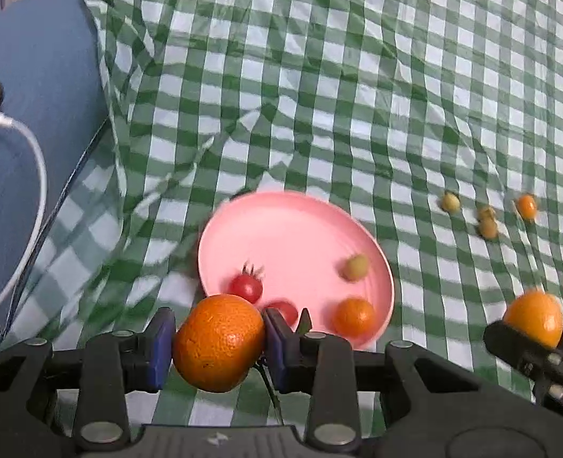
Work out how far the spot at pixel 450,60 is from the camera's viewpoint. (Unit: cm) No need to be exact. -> 61
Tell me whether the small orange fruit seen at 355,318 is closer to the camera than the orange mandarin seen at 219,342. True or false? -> False.
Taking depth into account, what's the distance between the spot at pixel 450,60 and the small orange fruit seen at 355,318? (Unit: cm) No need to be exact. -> 51
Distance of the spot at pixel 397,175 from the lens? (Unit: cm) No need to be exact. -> 56
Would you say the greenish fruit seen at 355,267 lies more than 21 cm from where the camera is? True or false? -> True.
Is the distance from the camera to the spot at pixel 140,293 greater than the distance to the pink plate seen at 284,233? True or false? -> False.
